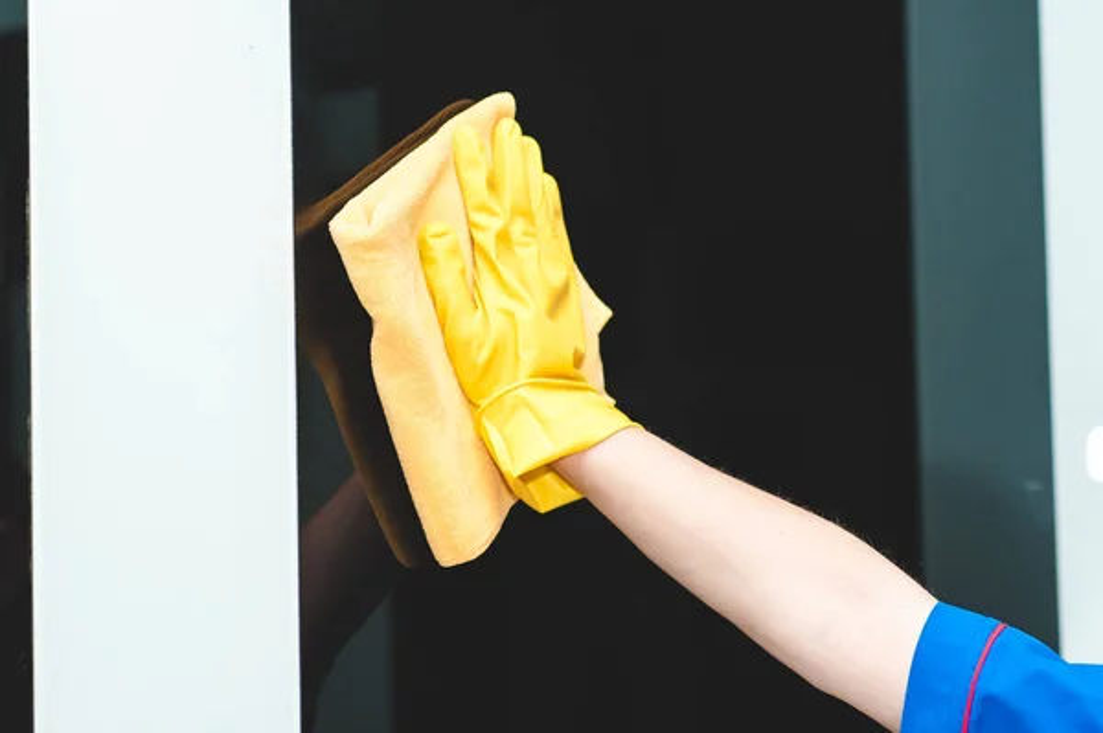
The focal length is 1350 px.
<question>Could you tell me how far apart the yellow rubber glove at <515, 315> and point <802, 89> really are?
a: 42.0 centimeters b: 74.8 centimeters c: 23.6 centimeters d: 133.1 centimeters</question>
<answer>c</answer>
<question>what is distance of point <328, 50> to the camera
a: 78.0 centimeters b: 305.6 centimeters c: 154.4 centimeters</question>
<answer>a</answer>
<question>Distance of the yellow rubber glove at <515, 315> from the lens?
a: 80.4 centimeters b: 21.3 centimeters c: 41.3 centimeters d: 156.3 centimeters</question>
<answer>a</answer>
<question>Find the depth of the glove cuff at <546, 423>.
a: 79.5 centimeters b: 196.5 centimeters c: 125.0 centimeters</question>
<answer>a</answer>
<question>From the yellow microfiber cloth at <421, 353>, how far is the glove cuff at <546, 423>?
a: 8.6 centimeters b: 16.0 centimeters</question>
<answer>a</answer>
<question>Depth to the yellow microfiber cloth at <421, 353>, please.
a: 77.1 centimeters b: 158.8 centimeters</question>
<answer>a</answer>
